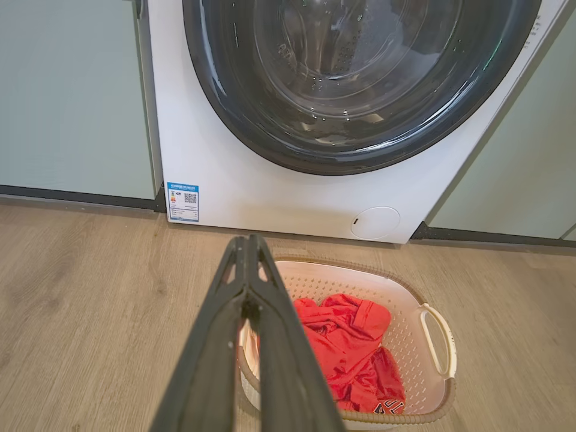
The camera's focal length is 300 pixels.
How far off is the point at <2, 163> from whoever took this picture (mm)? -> 540
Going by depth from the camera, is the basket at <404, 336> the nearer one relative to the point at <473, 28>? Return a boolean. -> false
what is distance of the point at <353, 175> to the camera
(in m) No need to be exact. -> 0.62
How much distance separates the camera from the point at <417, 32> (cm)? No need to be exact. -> 46
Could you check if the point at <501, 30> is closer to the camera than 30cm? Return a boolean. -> false
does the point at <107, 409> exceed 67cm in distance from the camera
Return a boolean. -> false
